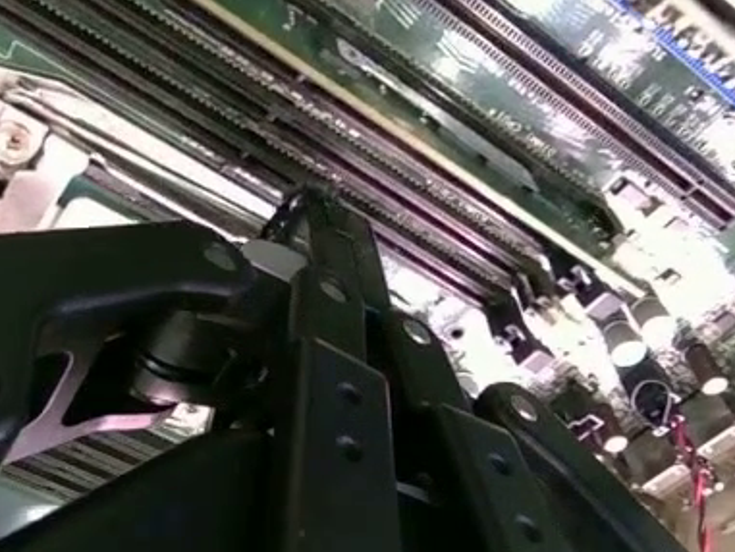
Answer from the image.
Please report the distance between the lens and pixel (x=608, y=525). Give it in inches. roughly 4.2 in
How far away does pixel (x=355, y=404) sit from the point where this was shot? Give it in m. roughly 0.094 m
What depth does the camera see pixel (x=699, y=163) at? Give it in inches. roughly 6.5 in
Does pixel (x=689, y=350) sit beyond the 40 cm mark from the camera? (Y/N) N
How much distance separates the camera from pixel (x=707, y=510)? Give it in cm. roughly 21.6 cm
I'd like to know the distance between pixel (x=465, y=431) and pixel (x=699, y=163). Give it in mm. roughly 95 mm
